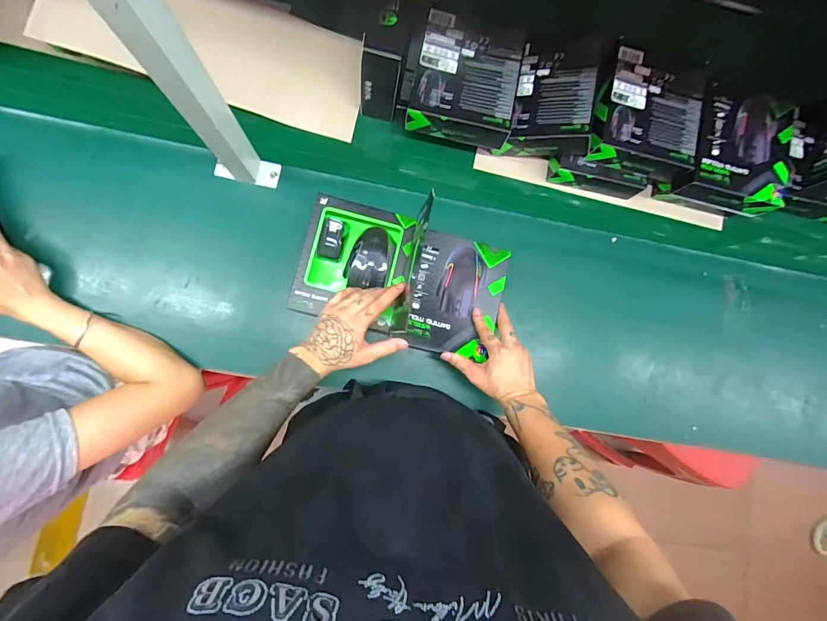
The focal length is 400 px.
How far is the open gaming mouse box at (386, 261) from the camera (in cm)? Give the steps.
Opposite edges: (306, 235), (505, 289)
Actual size ≈ 32.4 cm
Apparent size = √((505 - 306)² + (289 - 235)²) = 206 px
Depth = focal length · actual size / apparent size = 400 · 32.4 / 206 = 62.9 cm
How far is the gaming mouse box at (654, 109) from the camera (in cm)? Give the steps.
Opposite edges: (595, 98), (700, 140)
Actual size ≈ 18.4 cm
Apparent size = √((700 - 595)² + (140 - 98)²) = 113 px
Depth = focal length · actual size / apparent size = 400 · 18.4 / 113 = 65.1 cm
